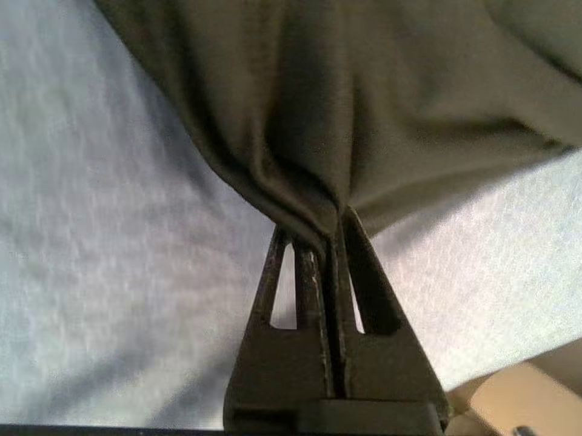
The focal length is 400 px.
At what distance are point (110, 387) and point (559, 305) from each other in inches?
10.54

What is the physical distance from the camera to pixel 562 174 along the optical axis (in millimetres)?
197

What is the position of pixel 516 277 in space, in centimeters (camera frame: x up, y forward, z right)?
(-3.2, 21.5, 12.2)

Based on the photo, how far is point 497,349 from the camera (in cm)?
24.9

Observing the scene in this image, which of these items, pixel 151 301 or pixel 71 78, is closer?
pixel 71 78

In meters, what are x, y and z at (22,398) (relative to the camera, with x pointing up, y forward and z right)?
(-0.052, 0.111, -0.078)

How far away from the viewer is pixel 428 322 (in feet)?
0.645

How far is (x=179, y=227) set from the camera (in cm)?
11.5

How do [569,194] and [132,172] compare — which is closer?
[132,172]

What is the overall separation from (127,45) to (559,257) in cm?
24.2

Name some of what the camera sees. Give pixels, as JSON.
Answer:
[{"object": "garment", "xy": [377, 91]}]

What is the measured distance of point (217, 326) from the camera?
13.2 centimetres

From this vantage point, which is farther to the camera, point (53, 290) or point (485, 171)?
point (485, 171)

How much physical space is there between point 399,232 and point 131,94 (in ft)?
0.367

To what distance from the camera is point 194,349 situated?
0.130 meters

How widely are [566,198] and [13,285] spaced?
242 millimetres

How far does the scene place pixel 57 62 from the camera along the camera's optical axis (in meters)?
0.087

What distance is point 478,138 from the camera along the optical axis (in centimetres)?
15.9
